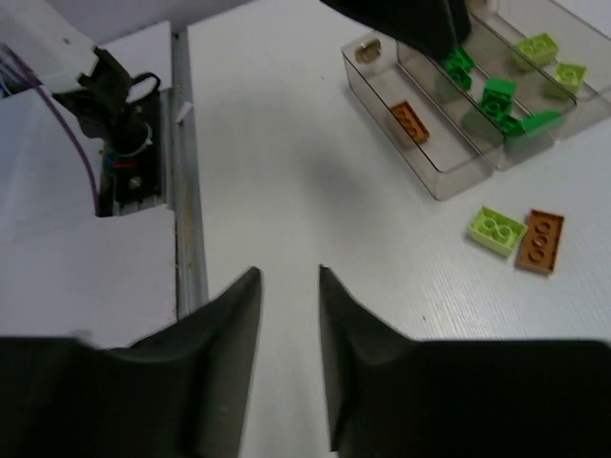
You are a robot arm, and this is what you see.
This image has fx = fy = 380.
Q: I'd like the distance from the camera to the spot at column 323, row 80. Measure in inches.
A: The depth is 21.8in.
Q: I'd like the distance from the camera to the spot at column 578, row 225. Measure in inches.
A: The depth is 15.0in.
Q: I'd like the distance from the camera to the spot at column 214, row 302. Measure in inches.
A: The depth is 4.1in.
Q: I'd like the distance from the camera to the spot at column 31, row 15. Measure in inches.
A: The depth is 15.0in.
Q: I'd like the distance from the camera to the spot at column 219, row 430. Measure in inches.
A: The depth is 3.2in.
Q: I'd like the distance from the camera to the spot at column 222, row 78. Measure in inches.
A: The depth is 24.1in.
